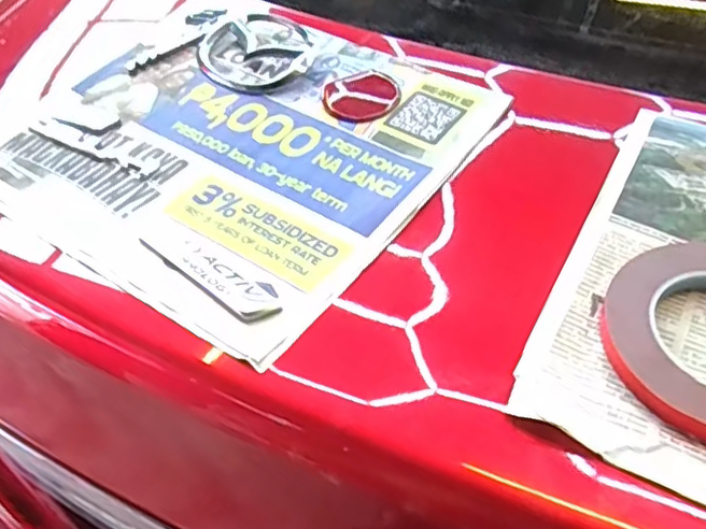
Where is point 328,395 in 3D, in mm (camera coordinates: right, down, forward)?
(-12, 65, 338)

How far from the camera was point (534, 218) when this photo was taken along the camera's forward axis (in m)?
0.419

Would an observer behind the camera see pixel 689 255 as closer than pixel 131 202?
Yes

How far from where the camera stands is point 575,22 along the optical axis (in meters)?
0.552

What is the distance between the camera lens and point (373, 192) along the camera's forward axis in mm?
448

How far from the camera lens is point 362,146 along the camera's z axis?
0.481 m

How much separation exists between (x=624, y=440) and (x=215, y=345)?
20.9 centimetres

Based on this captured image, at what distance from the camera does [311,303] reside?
1.259 ft

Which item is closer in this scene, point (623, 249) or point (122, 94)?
point (623, 249)

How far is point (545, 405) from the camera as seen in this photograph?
331 mm

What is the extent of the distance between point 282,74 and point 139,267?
217 mm

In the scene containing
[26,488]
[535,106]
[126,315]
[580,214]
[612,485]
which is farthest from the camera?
[26,488]

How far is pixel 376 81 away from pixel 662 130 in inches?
8.33

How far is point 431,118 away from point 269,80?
13.9 cm

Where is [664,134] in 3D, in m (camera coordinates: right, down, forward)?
(0.213, -0.089, 0.466)

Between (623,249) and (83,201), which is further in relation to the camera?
(83,201)

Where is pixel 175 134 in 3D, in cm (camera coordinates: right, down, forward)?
(-13.1, -9.6, 50.4)

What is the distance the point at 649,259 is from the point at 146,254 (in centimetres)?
29.6

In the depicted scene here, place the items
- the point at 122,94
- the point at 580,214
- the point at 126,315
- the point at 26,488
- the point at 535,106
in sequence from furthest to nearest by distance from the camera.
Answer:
the point at 26,488
the point at 122,94
the point at 535,106
the point at 580,214
the point at 126,315

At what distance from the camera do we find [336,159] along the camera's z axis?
1.554 feet

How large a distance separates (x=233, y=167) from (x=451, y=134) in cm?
15.6

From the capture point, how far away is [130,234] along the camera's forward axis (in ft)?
1.419

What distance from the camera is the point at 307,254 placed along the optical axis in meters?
0.414
